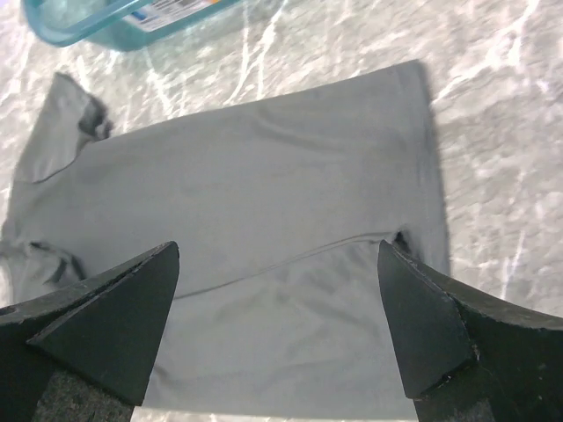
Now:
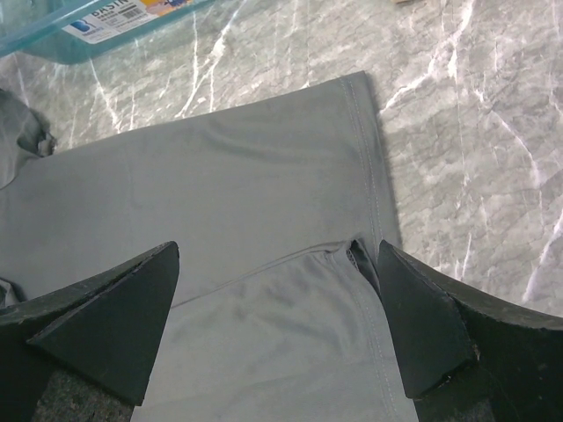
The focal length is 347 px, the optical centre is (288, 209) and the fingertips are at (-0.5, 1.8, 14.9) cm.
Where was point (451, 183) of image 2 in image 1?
[505, 178]
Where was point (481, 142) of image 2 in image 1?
[541, 136]
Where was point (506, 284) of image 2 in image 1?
[559, 285]
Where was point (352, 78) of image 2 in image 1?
[404, 67]
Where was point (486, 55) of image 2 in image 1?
[553, 43]
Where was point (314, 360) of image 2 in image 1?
[353, 346]
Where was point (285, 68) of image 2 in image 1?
[335, 56]
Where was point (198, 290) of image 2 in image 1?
[241, 272]
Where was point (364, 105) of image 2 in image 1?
[416, 95]
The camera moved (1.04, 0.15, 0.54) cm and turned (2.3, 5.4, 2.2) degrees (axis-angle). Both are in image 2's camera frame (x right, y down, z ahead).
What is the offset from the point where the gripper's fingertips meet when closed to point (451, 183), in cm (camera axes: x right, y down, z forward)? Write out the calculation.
In image 1: (505, 178)
Lens distortion: small
With the camera's turn undone = (505, 178) rotated by (-2.3, -5.4, -2.2) degrees = (460, 186)
Disparity in x = 460 - 451 = 9 px, too small to triangulate
Depth by eye: about 26.4 cm
Right of the camera = (x - centre x) * depth / focal length = (451 - 288) * 26.4 / 347 = 12.4 cm
Down from the camera = (y - centre y) * depth / focal length = (183 - 209) * 26.4 / 347 = -2.0 cm
From the fingertips = (right, down, depth) - fingertips = (12.4, -2.0, 26.4) - (-0.5, 1.8, 14.9) = (12.9, -3.8, 11.5) cm
Between the fingers? no
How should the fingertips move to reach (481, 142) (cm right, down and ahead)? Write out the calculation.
In image 1: (541, 136)
Lens distortion: small
With the camera's turn undone = (541, 136) rotated by (-2.3, -5.4, -2.2) degrees = (490, 146)
Disparity in x = 490 - 481 = 9 px, too small to triangulate
Depth by eye: about 26.0 cm
Right of the camera = (x - centre x) * depth / focal length = (481 - 288) * 26.0 / 347 = 14.5 cm
Down from the camera = (y - centre y) * depth / focal length = (142 - 209) * 26.0 / 347 = -5.0 cm
From the fingertips = (right, down, depth) - fingertips = (14.5, -5.0, 26.0) - (-0.5, 1.8, 14.9) = (15.0, -6.8, 11.1) cm
Between the fingers? no
